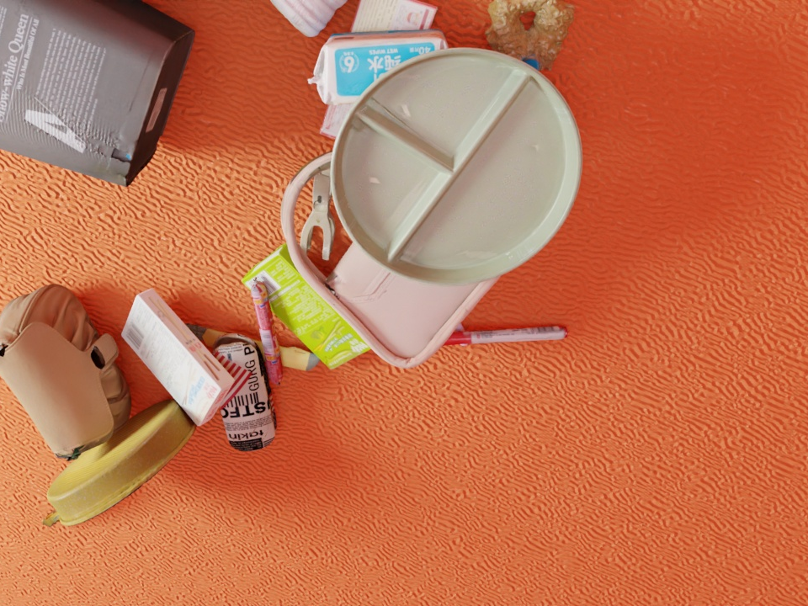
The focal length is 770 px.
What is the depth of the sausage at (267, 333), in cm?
91.7
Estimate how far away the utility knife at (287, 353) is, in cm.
95.6
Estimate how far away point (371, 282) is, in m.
0.772
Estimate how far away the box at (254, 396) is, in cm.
96.7
